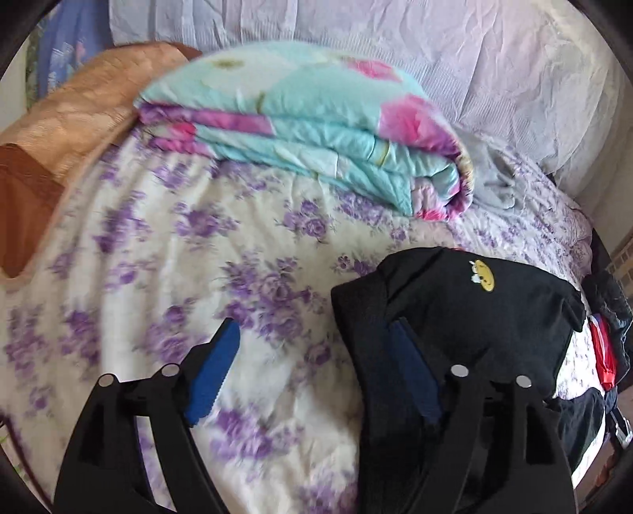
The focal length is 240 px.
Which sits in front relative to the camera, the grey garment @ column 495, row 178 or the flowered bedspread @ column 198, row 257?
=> flowered bedspread
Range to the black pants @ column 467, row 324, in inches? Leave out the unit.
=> 7.1
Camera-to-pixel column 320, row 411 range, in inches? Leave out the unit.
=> 5.2
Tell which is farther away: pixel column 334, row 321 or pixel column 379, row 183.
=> pixel column 379, row 183
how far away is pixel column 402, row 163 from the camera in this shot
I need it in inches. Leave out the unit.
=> 9.6
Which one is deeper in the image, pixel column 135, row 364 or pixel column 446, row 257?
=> pixel column 446, row 257
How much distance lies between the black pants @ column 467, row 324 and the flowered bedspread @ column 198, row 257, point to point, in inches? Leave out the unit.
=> 9.1
